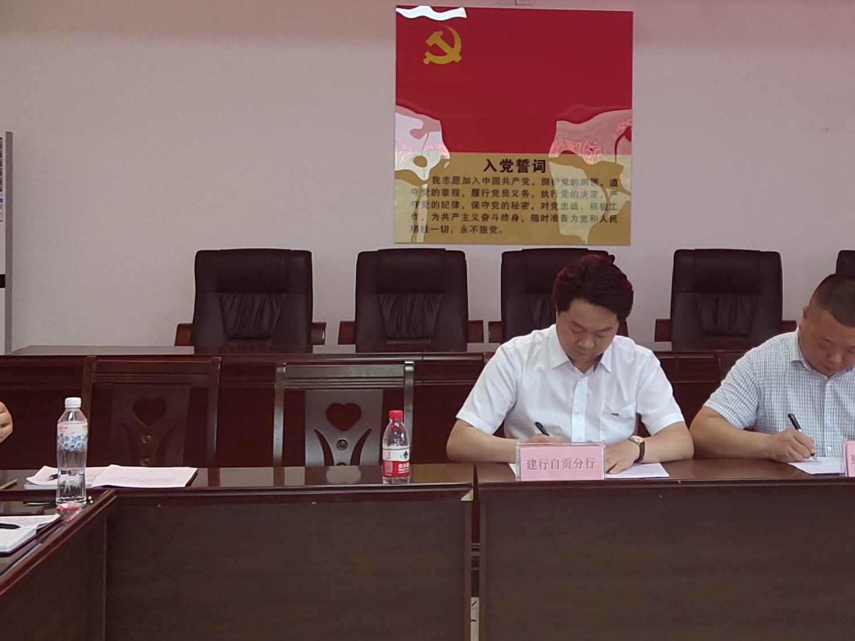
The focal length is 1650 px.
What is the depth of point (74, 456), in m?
3.67
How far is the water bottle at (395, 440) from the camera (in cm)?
401.3
